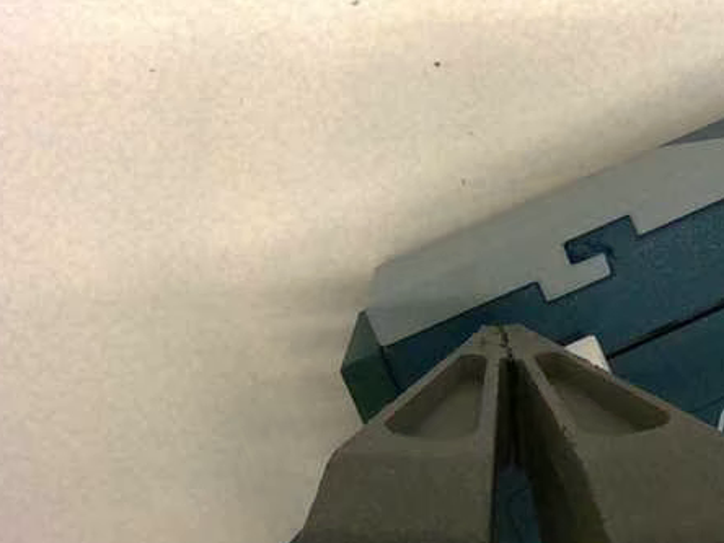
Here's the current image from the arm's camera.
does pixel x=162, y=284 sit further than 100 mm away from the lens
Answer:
yes
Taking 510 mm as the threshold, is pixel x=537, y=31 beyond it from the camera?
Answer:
no
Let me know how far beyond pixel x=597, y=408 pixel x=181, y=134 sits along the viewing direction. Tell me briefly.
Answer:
The front-to-back separation from pixel x=597, y=408 back to pixel x=181, y=134 is 145 mm.
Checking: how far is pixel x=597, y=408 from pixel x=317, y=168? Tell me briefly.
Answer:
A straight line from pixel x=597, y=408 to pixel x=317, y=168 would be 161 mm long.
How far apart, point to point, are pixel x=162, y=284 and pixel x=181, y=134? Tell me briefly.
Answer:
The distance separating pixel x=162, y=284 and pixel x=181, y=134 is roughly 50 mm.
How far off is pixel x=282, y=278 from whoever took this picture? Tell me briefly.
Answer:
Looking through the camera, pixel x=282, y=278 is about 245 mm away.
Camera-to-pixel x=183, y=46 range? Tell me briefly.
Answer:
Pixel x=183, y=46 is at a depth of 238 mm.
